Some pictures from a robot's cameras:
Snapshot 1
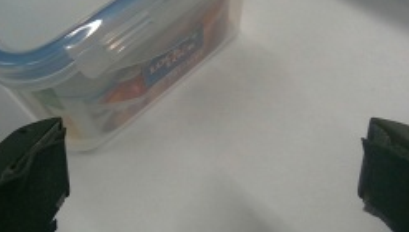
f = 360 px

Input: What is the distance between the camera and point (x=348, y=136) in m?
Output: That's 0.163 metres.
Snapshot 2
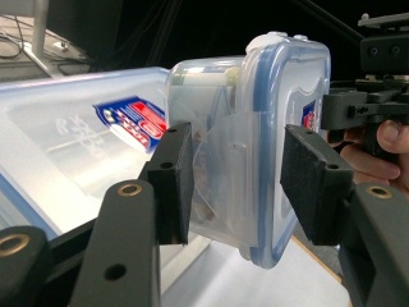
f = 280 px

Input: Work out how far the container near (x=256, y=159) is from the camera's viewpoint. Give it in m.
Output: 0.116 metres from the camera.
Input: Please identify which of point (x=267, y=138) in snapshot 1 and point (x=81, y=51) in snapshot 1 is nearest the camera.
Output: Point (x=81, y=51) in snapshot 1 sits closer.
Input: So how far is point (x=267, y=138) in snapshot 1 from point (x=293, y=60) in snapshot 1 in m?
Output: It's about 0.048 metres.
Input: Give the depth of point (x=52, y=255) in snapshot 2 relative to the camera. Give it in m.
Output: About 0.067 metres from the camera.
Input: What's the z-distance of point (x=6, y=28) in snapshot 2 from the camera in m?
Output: 1.880 metres.
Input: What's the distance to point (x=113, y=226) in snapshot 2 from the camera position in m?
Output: About 0.063 metres.
